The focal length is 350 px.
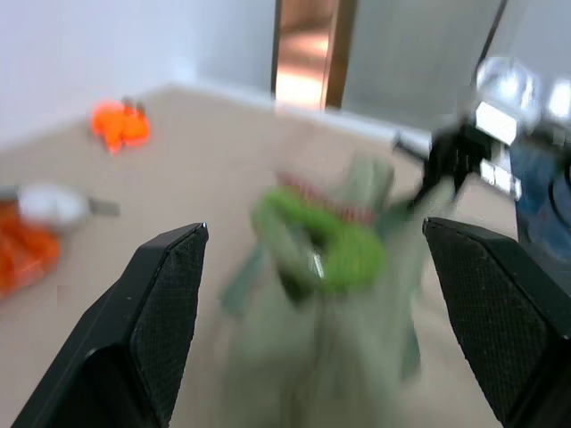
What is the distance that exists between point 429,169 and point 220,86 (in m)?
0.67

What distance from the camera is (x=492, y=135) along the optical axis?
0.30 m

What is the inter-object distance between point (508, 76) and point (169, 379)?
0.38 meters

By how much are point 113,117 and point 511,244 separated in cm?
62.4

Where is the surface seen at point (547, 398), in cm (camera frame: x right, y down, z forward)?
(4.4, 3.2, 6.0)

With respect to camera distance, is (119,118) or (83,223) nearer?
(83,223)

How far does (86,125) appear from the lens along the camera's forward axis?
24.61 inches

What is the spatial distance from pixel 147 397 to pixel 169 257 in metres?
0.03

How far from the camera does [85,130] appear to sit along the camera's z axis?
2.003ft

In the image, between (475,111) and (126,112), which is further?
(126,112)

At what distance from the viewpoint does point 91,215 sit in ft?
1.42

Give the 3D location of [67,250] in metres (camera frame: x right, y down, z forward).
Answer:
(-0.246, 0.040, 0.384)

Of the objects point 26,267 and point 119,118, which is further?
point 119,118

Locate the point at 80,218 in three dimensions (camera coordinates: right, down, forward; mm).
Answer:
(-244, 5, 406)

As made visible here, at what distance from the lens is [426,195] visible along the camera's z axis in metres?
0.33

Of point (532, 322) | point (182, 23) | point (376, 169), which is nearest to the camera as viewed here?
point (532, 322)

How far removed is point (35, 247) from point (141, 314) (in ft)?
1.29

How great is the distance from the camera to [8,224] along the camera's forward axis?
37.4 cm

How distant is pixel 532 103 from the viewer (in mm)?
315

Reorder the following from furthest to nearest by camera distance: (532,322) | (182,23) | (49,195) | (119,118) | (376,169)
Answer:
(182,23), (119,118), (49,195), (376,169), (532,322)

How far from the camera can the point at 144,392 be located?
63 mm

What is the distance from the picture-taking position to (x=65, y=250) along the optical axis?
0.38 m
